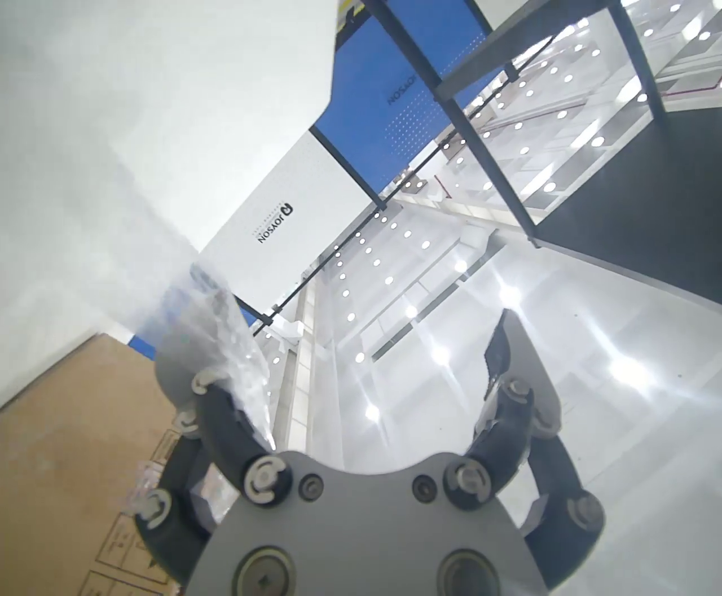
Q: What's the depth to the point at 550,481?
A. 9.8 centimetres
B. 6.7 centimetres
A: B
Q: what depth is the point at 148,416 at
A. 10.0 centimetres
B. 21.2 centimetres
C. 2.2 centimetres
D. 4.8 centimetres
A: B
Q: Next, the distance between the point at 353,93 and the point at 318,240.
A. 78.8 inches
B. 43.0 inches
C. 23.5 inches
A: B
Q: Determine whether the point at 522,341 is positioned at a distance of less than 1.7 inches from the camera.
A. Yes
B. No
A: B
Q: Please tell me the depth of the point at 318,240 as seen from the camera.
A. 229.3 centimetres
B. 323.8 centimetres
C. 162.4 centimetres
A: A
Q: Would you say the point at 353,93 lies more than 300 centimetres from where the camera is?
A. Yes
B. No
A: B
